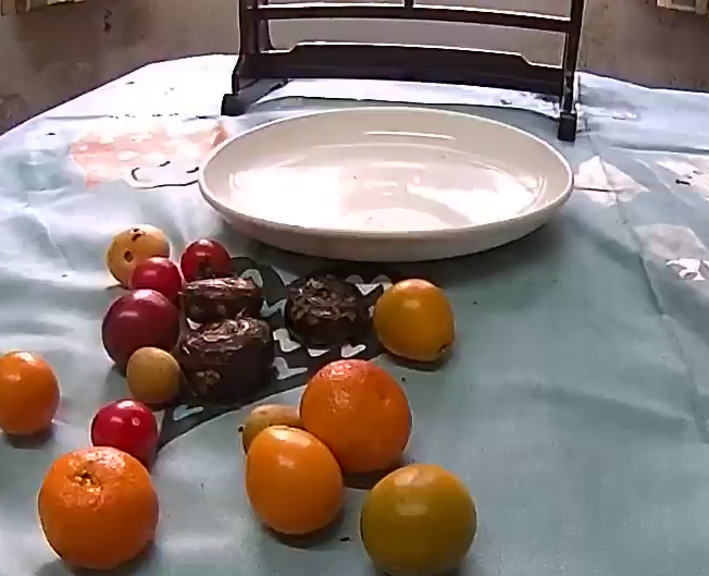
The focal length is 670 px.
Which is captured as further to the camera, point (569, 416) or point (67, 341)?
point (67, 341)

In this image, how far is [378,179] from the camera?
0.505 meters

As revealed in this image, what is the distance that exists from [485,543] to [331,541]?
5.6cm

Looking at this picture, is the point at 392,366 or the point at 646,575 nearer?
the point at 646,575

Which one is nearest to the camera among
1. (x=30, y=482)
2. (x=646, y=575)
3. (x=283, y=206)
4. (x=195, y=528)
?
(x=646, y=575)

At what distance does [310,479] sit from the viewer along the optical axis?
223 millimetres

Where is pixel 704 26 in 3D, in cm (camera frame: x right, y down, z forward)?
(63.9, -53.9, 109.7)

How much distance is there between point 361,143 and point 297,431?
36.8 centimetres

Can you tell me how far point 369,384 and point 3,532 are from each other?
157mm

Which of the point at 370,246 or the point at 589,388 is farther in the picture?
the point at 370,246

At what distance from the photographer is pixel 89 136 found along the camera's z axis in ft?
2.026

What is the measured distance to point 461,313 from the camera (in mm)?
353

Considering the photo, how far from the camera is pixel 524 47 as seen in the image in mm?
1231

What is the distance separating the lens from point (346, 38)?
1.301 meters

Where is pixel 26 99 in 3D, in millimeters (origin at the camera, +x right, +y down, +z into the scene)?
(-836, -515, 1528)

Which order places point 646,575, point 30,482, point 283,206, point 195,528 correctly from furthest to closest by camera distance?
point 283,206 → point 30,482 → point 195,528 → point 646,575

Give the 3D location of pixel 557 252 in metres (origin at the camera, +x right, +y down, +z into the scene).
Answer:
(0.127, -0.025, 0.412)

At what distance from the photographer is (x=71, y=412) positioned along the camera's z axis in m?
0.298

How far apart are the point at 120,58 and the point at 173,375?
4.479 feet

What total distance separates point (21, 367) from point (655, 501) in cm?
27.8

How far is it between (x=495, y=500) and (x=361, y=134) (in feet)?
1.278

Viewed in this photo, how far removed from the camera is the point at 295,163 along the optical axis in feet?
1.742

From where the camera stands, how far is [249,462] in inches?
9.09
